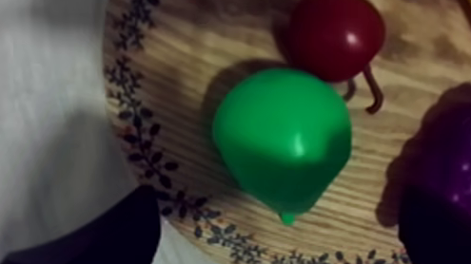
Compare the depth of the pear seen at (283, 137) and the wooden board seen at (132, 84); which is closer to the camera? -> The pear.
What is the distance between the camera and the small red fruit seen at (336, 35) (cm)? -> 16.9 centimetres.
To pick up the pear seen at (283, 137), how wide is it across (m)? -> 0.064 metres.
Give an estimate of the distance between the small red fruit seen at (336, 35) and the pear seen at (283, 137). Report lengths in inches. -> 2.1 inches.
